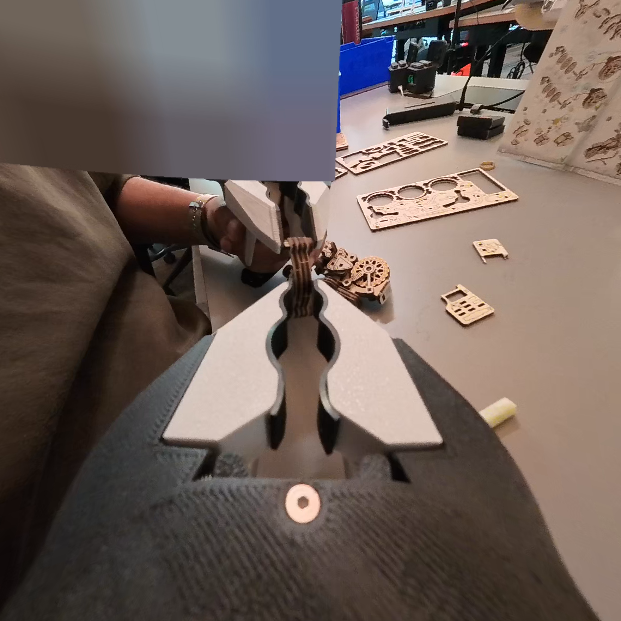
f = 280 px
the partly built wooden model seen at 354,276 depth value: 25.3 cm
the point at 8,425 distance from lens: 13.4 cm
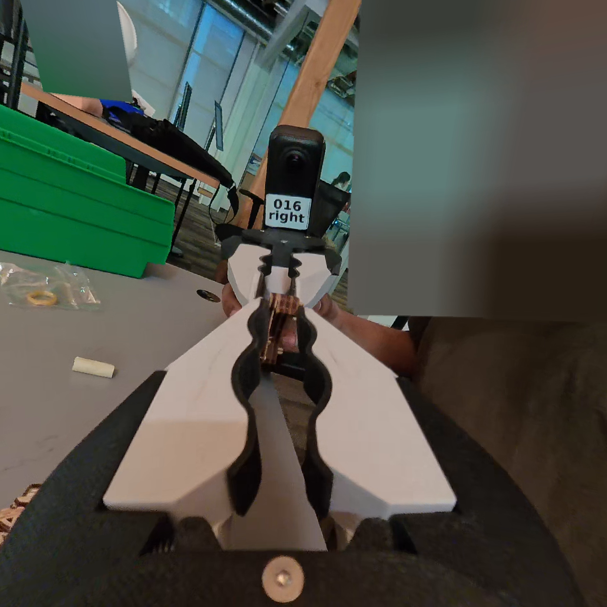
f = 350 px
the point at 67,212 depth value: 34.3 cm
the green crate seen at 8,176 distance from lens: 30.4 cm
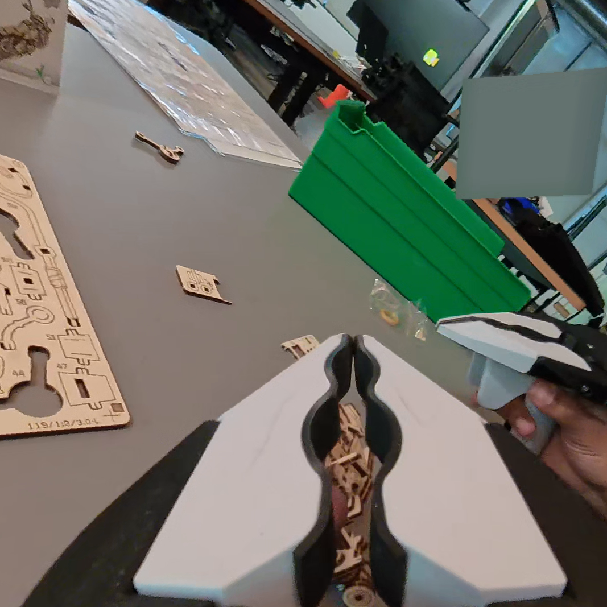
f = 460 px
the partly built wooden model seen at 349,492 depth value: 18.6 cm
the grey table seen at 145,362 distance from lens: 22.0 cm
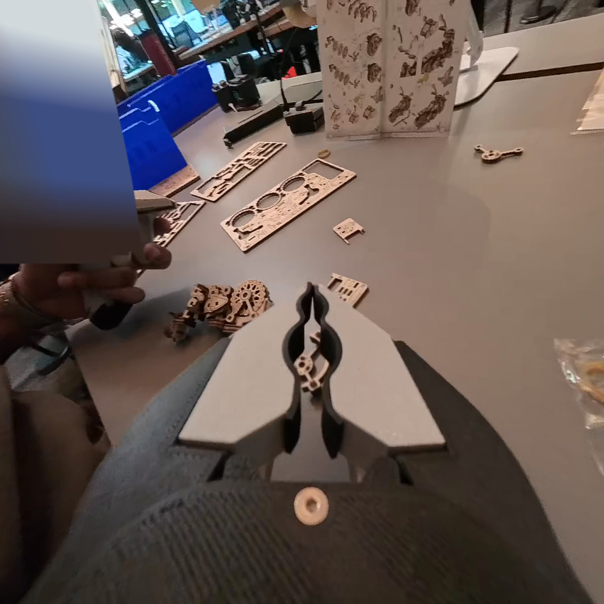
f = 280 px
the punched wooden sheet seen at 290,207 depth value: 35.1 cm
the model seen at 217,309 distance from lens: 23.9 cm
